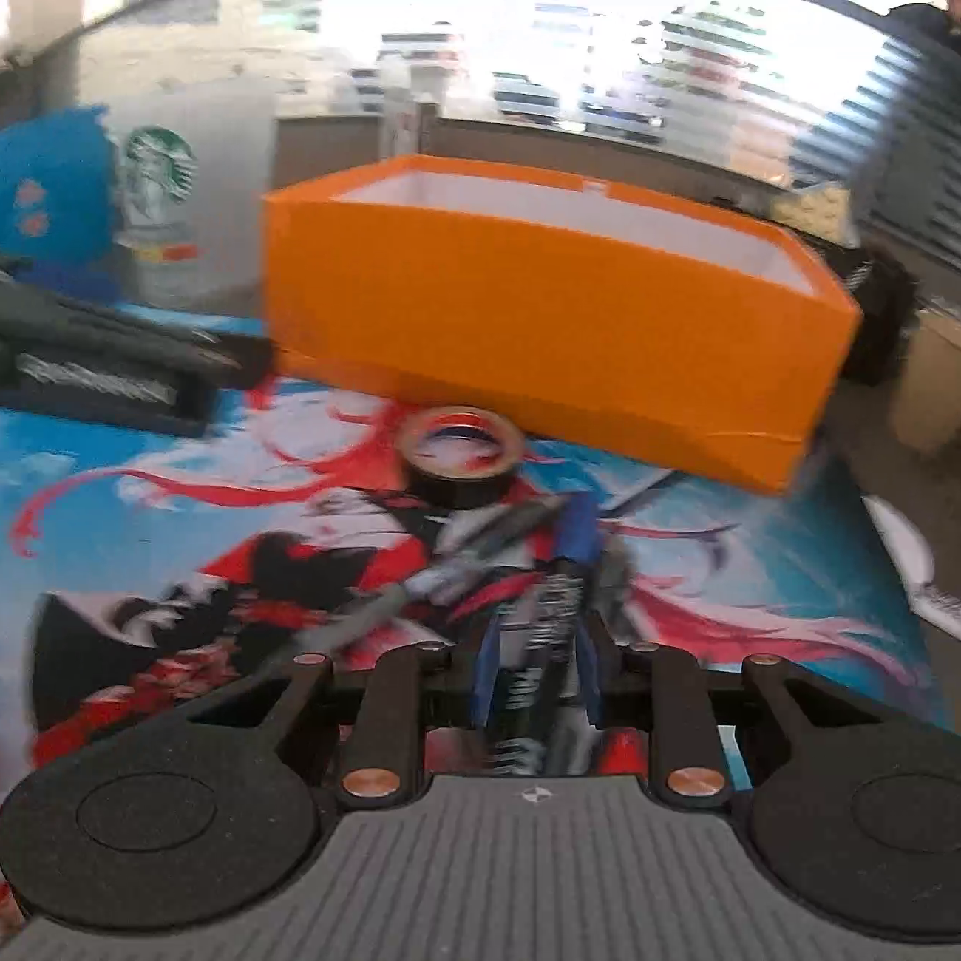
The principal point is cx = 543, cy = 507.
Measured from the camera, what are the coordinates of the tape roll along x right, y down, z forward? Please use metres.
(-0.021, -0.005, 0.224)
